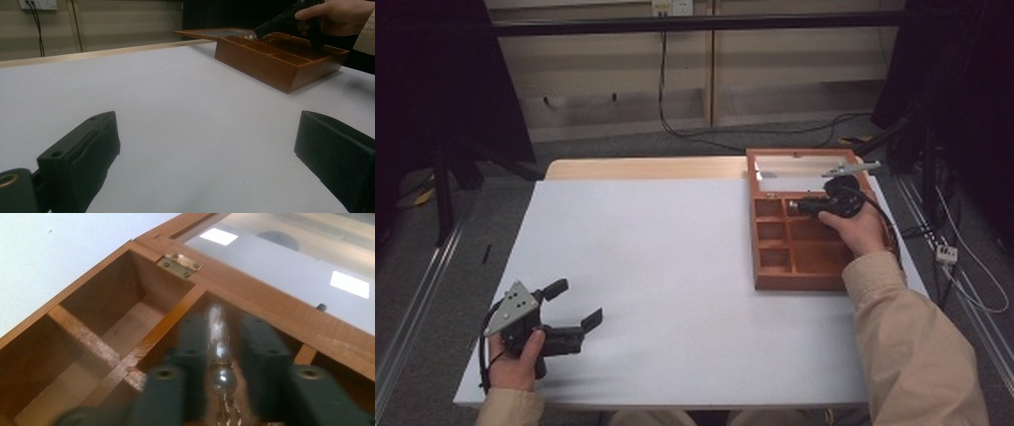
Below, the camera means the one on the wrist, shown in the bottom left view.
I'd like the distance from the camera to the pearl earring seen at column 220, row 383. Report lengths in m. Looks like 0.083 metres.
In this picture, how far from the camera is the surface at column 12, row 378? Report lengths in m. 0.144 metres or so.
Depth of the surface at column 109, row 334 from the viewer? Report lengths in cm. 18.7 centimetres.
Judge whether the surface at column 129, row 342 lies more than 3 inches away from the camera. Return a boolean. True
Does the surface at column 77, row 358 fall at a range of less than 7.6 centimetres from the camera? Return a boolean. False
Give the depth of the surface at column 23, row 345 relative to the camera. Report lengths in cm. Roughly 13.9 centimetres.
